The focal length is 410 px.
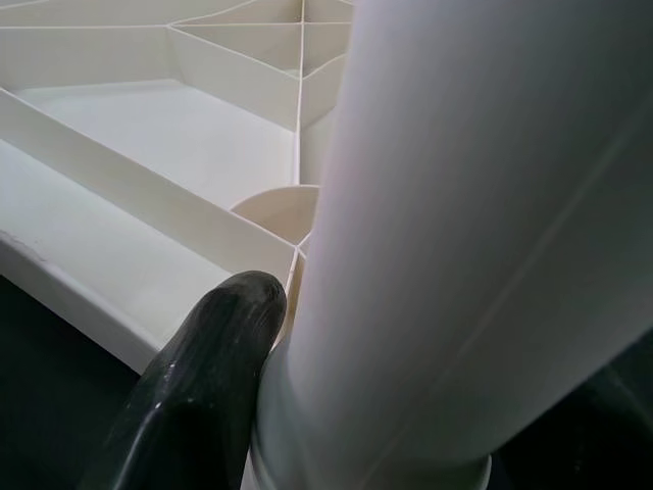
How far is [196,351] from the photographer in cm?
6.1

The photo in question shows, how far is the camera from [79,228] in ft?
0.571

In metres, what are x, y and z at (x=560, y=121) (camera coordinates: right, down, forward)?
(0.024, -0.012, 0.041)

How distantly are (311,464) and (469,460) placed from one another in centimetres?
2.4

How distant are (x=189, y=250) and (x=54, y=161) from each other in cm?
8.7

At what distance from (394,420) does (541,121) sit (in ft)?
0.135

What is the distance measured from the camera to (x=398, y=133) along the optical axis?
47 millimetres

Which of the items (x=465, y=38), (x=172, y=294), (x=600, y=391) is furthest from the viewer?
(x=172, y=294)

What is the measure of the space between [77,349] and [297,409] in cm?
11.4

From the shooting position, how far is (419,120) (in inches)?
1.78

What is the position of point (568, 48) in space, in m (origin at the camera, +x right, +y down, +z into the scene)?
(0.023, -0.018, 0.038)

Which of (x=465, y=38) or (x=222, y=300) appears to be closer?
(x=465, y=38)

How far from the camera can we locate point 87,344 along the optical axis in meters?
0.142

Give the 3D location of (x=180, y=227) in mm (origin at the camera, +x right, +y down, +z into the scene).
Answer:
(-61, -6, 172)

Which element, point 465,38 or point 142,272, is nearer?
point 465,38

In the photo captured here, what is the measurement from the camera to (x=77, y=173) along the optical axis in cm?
19.1

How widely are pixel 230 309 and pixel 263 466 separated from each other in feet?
0.085

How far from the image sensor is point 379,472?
0.061 metres

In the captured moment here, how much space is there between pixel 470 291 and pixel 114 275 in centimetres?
14.4

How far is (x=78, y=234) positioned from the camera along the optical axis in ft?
0.561

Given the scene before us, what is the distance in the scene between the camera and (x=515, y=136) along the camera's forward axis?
4.3cm

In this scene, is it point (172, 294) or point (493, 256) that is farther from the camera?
point (172, 294)

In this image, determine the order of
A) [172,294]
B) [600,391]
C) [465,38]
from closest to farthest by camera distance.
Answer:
1. [465,38]
2. [600,391]
3. [172,294]
